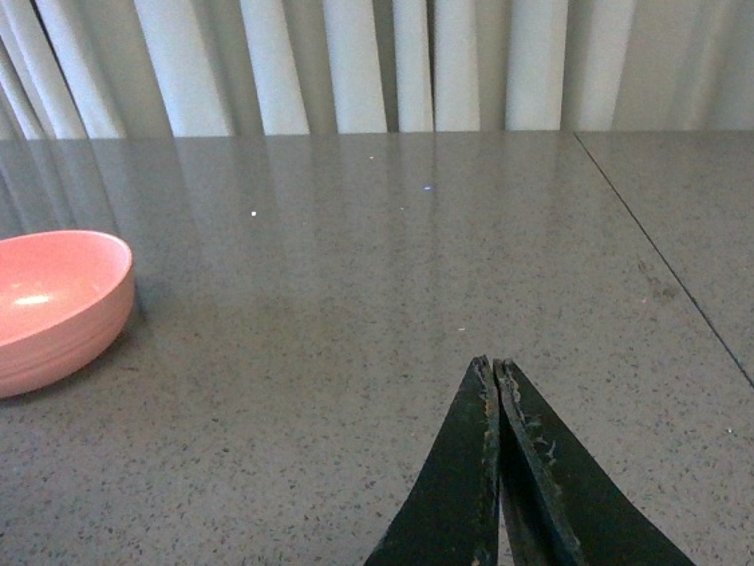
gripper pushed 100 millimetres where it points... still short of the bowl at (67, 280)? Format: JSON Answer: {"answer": true}
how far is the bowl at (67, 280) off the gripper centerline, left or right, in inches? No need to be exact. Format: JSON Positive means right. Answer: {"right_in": -11}
